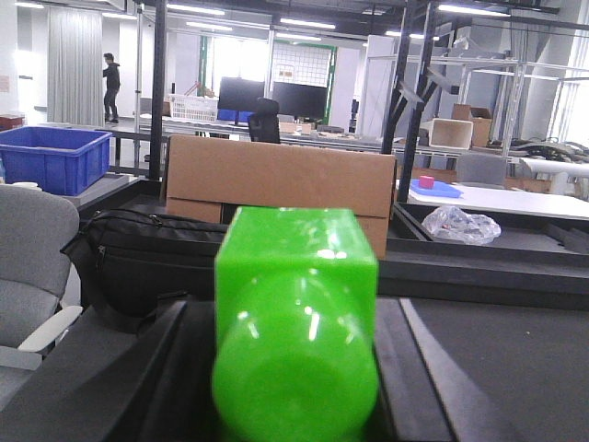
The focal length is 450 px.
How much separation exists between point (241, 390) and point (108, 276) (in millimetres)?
716

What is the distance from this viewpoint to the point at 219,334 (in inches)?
3.35

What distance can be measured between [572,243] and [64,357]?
1.42 metres

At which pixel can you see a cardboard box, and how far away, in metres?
[276, 176], 0.954 metres

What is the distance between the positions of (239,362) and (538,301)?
1056mm

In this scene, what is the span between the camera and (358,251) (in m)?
0.09

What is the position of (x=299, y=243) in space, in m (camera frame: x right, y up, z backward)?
(0.003, -0.009, -0.091)

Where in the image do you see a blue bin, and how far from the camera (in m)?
[51, 157], 1.445 m

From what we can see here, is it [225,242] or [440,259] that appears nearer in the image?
[225,242]

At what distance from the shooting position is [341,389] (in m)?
0.07

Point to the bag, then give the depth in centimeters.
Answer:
[129,261], 73.3 centimeters

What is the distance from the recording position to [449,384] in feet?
0.26

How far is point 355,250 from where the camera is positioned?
0.09 m

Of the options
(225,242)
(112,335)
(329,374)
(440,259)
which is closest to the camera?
(329,374)

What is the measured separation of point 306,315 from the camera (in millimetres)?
76

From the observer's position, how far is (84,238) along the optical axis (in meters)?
0.75

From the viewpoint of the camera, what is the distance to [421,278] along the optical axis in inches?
36.87

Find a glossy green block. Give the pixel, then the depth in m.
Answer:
(297,305), 0.077 m

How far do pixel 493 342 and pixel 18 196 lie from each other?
115.0cm

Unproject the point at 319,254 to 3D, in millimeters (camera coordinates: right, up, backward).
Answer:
(7, -10, -86)

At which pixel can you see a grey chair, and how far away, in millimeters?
(28,249), 1191 millimeters
